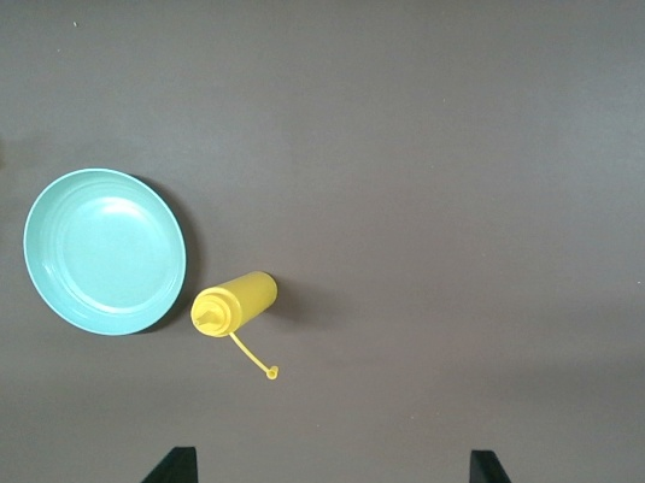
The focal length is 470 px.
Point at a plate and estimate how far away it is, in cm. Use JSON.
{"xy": [104, 240], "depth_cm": 56.7}
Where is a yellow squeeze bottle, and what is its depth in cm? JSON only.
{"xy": [229, 304], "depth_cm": 42.9}
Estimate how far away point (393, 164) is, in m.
0.538
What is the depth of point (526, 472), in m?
0.593
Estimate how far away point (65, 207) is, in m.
0.558
